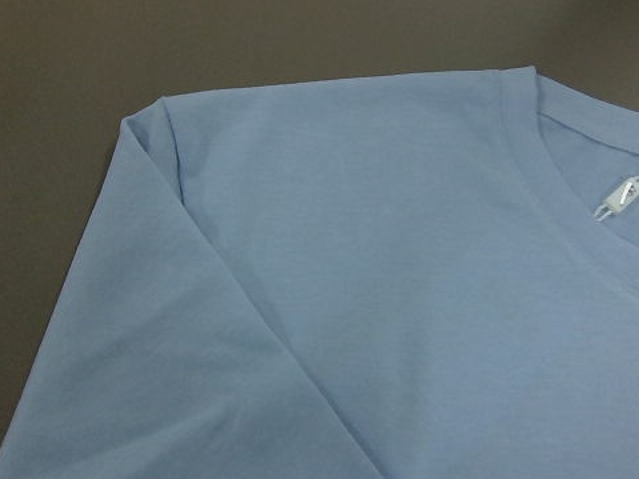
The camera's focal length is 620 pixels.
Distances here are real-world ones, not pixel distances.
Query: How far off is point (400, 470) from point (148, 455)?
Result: roughly 3.5 inches
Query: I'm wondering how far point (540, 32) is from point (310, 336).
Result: roughly 8.5 inches
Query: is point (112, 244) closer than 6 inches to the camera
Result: no
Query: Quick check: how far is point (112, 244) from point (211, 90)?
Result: roughly 3.5 inches
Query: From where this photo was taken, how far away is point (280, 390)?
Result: roughly 9.3 inches
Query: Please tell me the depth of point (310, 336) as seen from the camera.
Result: roughly 9.7 inches
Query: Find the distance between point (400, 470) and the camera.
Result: roughly 8.9 inches
